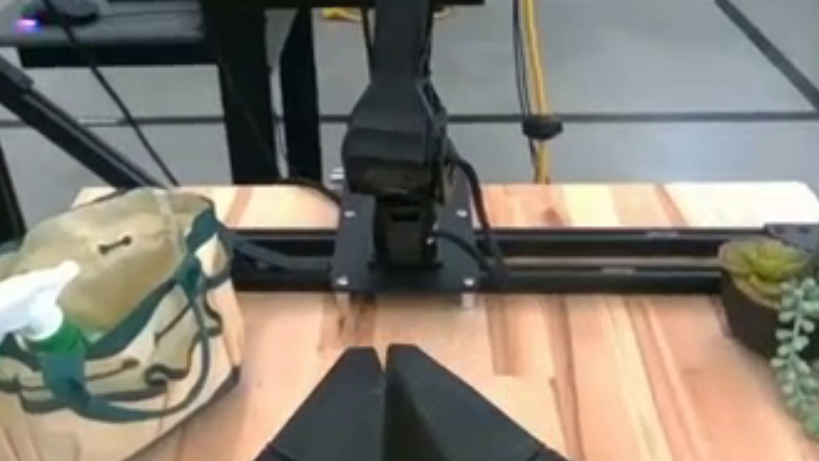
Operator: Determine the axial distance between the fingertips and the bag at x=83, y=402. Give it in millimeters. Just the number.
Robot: 305
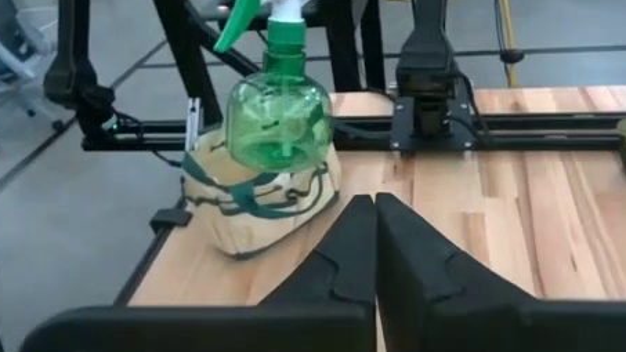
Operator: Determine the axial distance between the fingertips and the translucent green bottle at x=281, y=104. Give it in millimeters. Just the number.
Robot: 240
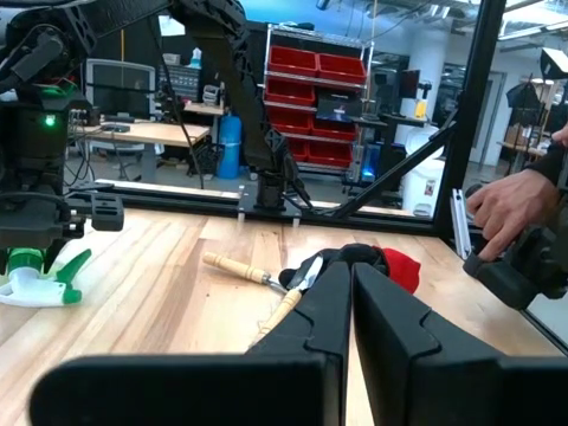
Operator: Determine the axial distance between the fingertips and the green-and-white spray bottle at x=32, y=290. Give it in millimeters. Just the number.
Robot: 254
